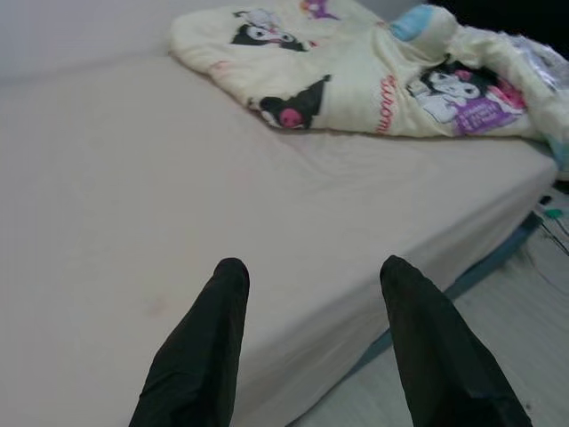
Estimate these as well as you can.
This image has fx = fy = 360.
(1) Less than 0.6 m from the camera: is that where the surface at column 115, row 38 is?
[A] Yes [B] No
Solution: [B] No
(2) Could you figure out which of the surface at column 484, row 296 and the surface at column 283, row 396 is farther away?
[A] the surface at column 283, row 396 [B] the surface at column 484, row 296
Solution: [B] the surface at column 484, row 296
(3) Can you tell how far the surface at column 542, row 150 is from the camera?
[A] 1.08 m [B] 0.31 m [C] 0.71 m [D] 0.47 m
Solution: [C] 0.71 m
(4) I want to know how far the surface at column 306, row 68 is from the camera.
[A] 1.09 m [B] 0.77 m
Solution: [B] 0.77 m
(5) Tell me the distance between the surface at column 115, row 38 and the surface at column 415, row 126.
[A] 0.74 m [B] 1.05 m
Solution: [A] 0.74 m
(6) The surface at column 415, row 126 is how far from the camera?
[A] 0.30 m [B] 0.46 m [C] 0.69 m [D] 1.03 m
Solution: [C] 0.69 m
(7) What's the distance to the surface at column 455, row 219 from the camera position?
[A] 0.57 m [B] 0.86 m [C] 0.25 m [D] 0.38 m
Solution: [A] 0.57 m
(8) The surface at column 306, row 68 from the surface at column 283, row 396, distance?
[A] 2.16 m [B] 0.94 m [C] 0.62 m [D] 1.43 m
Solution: [C] 0.62 m
